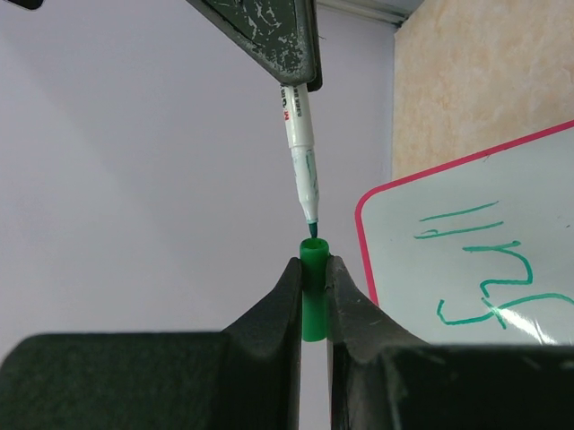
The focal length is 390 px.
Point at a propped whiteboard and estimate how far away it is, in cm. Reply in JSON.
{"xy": [525, 242], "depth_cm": 27.5}
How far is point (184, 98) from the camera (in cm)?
70.6
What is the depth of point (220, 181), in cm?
71.1
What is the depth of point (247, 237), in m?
0.71
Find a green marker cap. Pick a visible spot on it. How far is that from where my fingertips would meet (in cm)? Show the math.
Where the fingertips would meet: pixel (316, 265), depth ≈ 14.9 cm
Green marker cap: pixel (314, 246), depth ≈ 14.1 cm
Ahead = object depth - fingertip depth = 14.1 - 14.9 = -0.8 cm
Right of the fingertips ≈ -0.1 cm
Down from the fingertips ≈ -0.8 cm
Total distance = √(ahead² + right² + down²) = √((-0.8)² + (-0.1)² + (-0.8)²) = 1.1 cm
